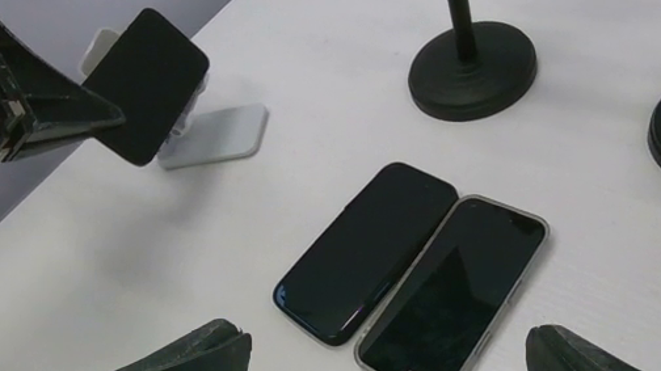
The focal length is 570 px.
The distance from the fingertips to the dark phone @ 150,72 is 16.3 in.
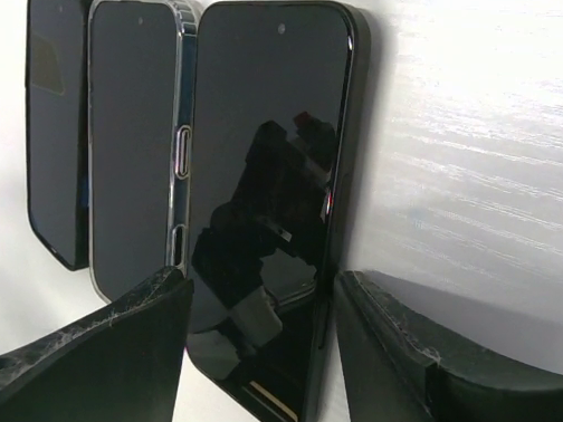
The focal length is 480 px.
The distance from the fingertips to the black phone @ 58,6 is 7.4 in.
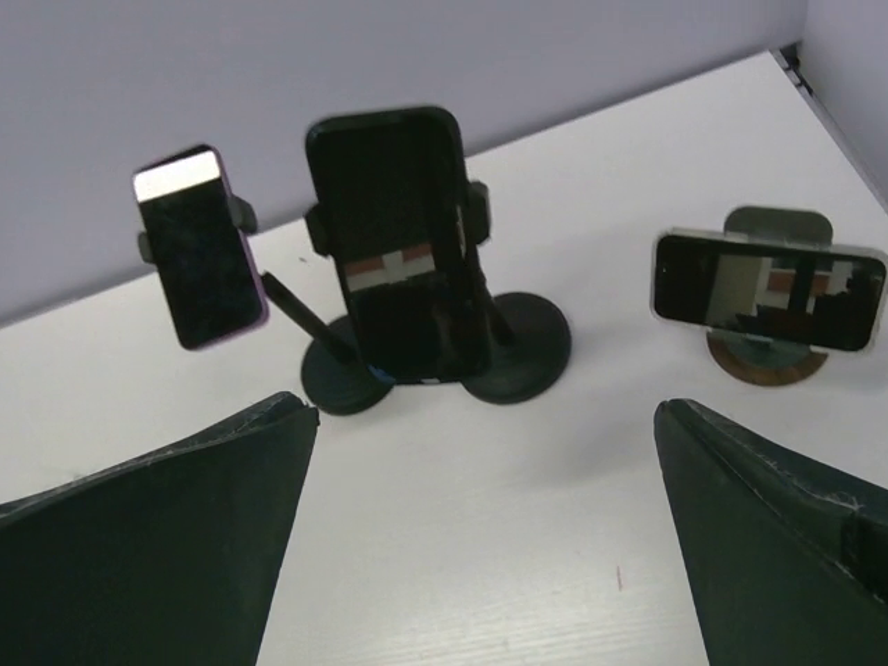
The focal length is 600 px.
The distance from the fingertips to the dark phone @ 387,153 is 6.7 in.
